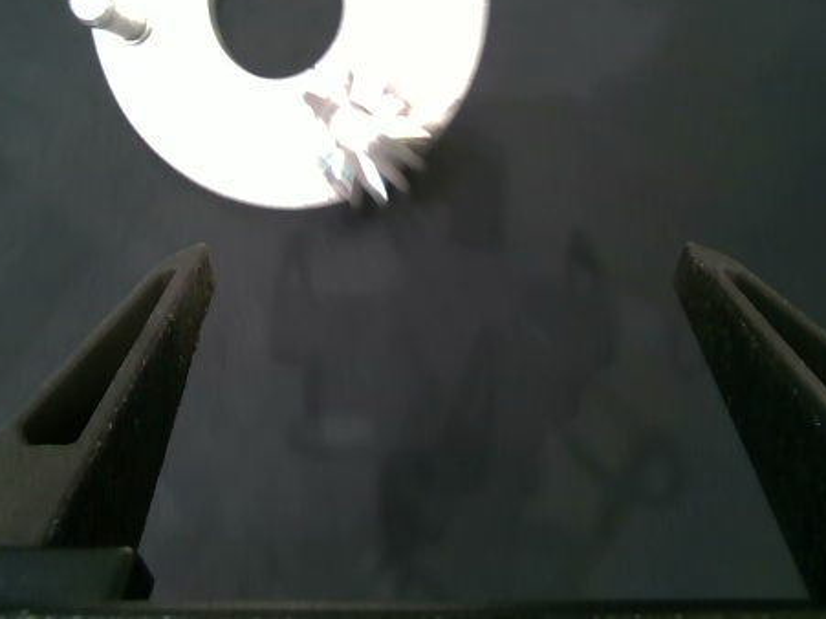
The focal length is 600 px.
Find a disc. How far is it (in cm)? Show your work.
Pixel: (207, 143)
Edges: (110, 84), (469, 84)
Size in the image = 469 − 110 = 359 px
Physical size ≈ 12.5 cm
Depth = focal length × physical size / size in the image = 600 × 12.5 / 359 = 20.9 cm
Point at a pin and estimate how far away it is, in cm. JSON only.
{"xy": [110, 10], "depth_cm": 17.9}
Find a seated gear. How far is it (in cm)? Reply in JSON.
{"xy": [372, 134], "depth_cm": 18.6}
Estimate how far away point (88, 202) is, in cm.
22.7
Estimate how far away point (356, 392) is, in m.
0.234
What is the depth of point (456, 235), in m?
0.216
